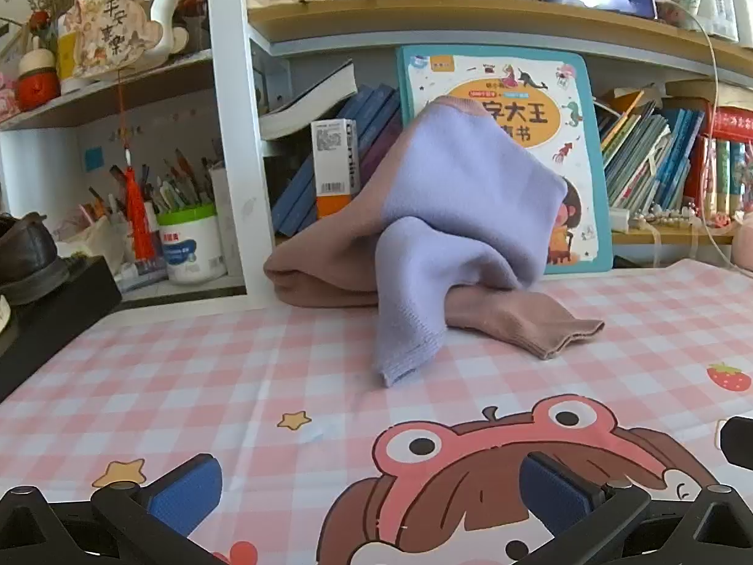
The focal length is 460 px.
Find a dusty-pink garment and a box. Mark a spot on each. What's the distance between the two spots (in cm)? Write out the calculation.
Dusty-pink garment: pixel (454, 216), depth ≈ 38.5 cm
Box: pixel (334, 136), depth ≈ 46.7 cm
Offset in the image plane ≈ 16.3 cm
Depth offset = 46.7 - 38.5 = 8.2 cm
Distance = √(offset in the image plane² + depth offset²) = √(16.3² + 8.2²) = 18.2 cm
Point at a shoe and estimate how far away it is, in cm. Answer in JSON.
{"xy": [13, 258], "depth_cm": 38.0}
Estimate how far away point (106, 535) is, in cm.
7.5
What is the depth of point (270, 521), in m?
0.192
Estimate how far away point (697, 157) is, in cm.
51.5
